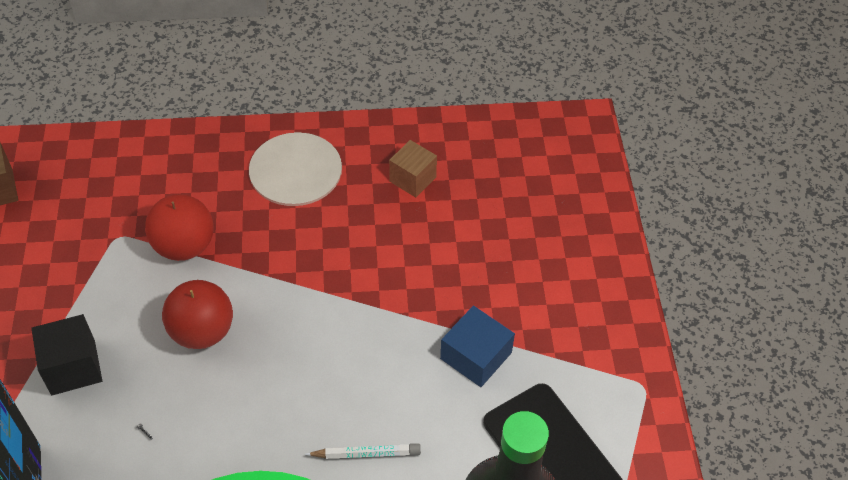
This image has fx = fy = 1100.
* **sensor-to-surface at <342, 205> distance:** 121.4 cm.
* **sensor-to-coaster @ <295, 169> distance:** 123.8 cm.
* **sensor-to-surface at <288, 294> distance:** 114.4 cm.
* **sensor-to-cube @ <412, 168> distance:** 119.8 cm.
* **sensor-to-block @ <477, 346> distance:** 106.7 cm.
